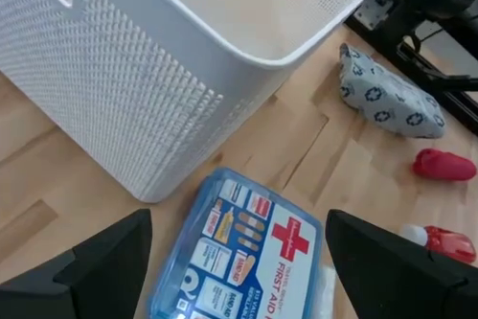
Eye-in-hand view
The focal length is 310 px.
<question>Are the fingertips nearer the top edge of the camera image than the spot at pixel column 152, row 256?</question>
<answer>Yes.</answer>
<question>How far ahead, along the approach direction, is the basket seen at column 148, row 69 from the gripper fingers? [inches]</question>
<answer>Around 3.3 in forward.</answer>
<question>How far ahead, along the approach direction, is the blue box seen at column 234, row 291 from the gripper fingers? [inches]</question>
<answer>Around 4.6 in forward.</answer>
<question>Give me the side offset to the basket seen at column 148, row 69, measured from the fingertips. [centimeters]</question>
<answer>Close to 4.6 cm to the left.</answer>
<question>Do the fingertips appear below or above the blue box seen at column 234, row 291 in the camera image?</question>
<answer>In the camera image, the fingertips are above the blue box seen at column 234, row 291.</answer>
